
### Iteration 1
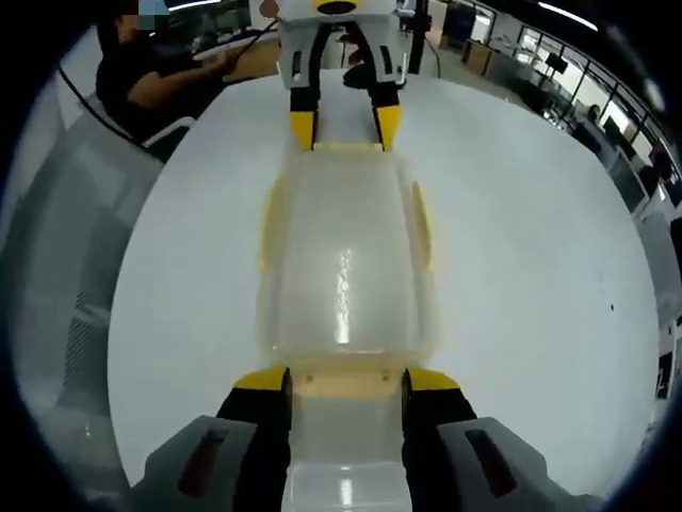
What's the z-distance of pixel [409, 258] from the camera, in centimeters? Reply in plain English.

14.6cm, roughly.

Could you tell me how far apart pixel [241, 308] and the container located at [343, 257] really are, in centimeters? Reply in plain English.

Around 7.5cm, point to point.

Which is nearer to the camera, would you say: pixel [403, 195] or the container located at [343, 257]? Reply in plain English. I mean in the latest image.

The container located at [343, 257], by the look of it.


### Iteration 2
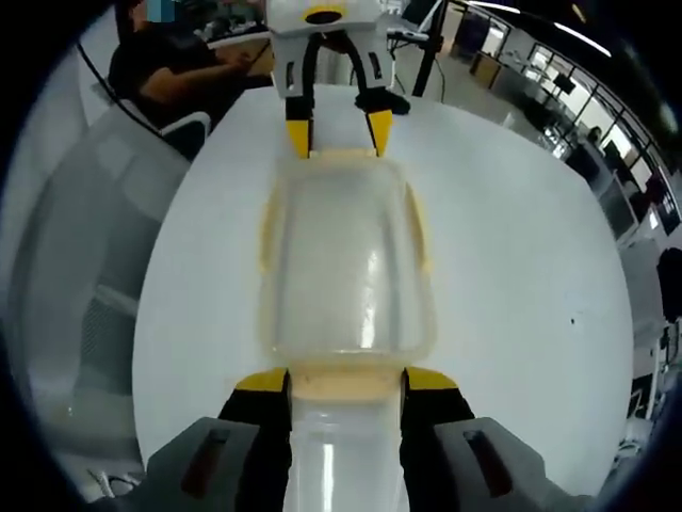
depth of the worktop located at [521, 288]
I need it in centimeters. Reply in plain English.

Estimated at 21.7cm.

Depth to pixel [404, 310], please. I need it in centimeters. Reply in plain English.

The camera is 18.7cm from pixel [404, 310].


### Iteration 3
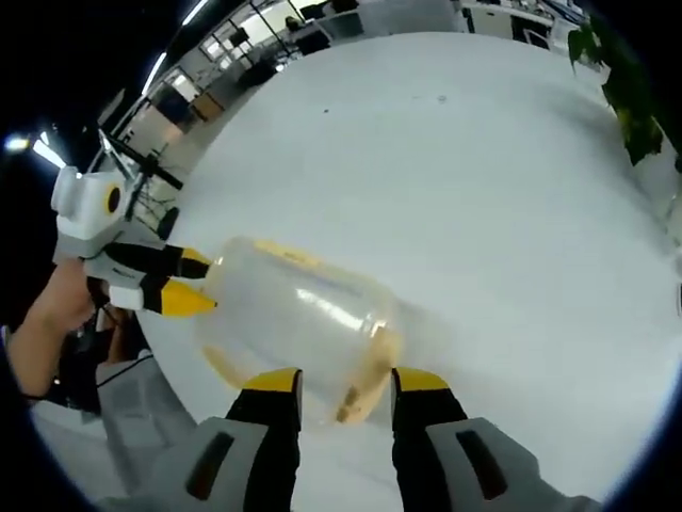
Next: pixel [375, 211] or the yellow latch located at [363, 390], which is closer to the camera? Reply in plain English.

The yellow latch located at [363, 390], it seems.

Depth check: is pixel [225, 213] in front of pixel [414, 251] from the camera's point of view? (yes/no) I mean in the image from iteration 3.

No

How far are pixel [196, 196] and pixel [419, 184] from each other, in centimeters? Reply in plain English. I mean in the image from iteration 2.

Straight line: 28.1cm.


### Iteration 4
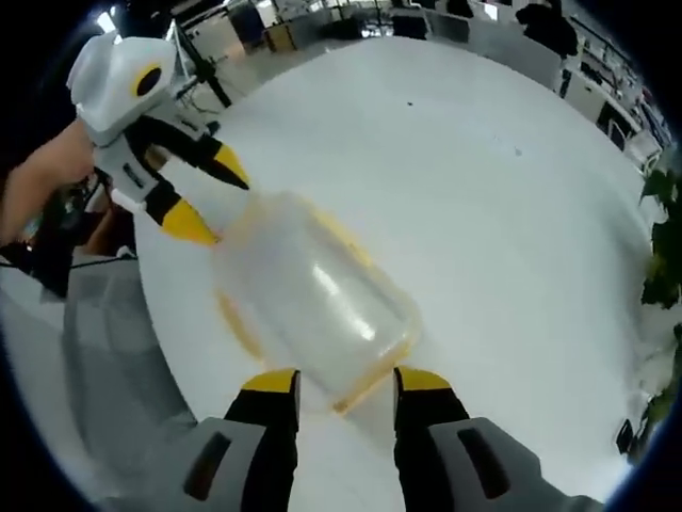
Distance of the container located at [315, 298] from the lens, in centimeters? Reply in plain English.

Close to 22.6cm.

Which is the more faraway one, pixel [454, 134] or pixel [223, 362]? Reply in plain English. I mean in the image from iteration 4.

It's pixel [454, 134].

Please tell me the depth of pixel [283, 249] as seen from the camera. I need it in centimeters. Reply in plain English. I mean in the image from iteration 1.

About 14.8cm.


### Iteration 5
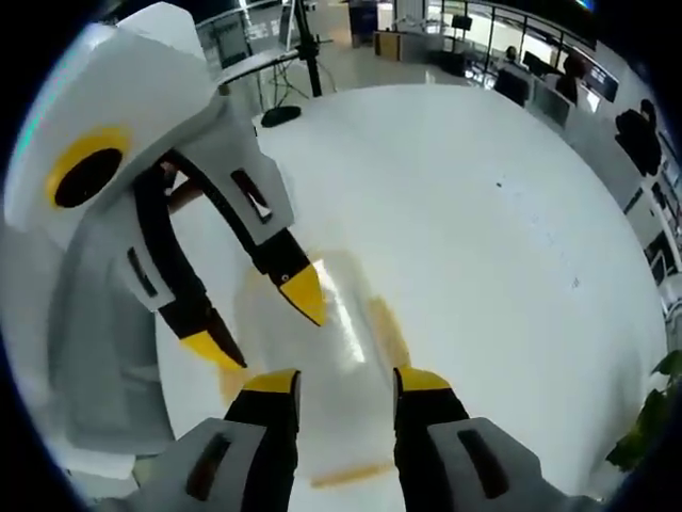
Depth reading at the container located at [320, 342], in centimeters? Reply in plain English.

21.5cm, roughly.

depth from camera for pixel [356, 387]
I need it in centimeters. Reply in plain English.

Roughly 19.1cm from the viewpoint.

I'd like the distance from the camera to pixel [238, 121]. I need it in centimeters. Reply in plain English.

Depth: 6.9cm.

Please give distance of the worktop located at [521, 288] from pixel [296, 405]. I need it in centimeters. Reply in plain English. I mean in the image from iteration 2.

28.0cm

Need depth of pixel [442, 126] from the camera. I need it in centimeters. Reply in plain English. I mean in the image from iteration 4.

Roughly 29.0cm from the viewpoint.

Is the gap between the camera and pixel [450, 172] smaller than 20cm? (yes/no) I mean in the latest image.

No

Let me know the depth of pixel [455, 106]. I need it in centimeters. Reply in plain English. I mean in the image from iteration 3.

Looks like 24.6cm.

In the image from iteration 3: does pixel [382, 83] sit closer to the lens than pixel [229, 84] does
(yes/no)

Yes

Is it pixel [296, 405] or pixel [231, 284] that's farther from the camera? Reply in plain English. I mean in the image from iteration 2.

Pixel [231, 284] is deeper.

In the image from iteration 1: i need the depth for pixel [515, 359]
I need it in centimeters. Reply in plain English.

Approximately 11.8cm.

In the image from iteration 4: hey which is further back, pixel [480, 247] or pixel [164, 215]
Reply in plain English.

Pixel [480, 247], I'd say.

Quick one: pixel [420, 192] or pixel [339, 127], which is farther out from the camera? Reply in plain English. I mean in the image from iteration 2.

I'd go with pixel [339, 127].

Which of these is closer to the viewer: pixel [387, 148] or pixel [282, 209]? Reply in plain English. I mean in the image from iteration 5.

pixel [282, 209]

